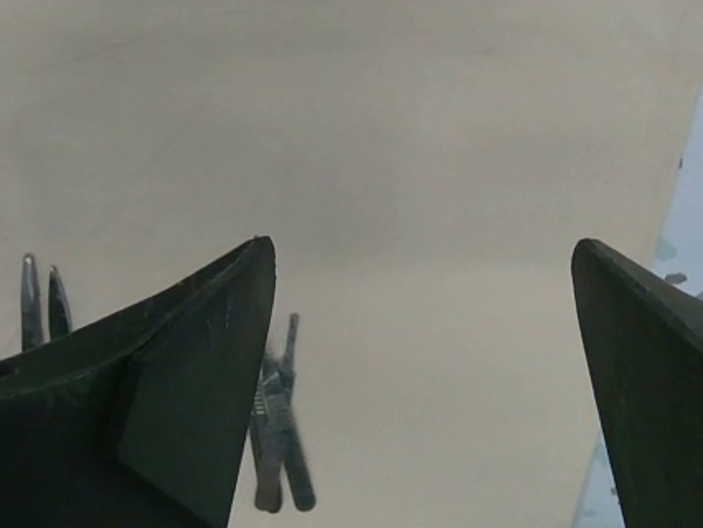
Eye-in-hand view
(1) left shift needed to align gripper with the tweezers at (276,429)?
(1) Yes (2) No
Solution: 1
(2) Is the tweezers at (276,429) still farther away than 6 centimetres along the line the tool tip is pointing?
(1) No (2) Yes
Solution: 1
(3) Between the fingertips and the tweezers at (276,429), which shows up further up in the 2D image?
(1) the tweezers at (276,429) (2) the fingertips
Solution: 2
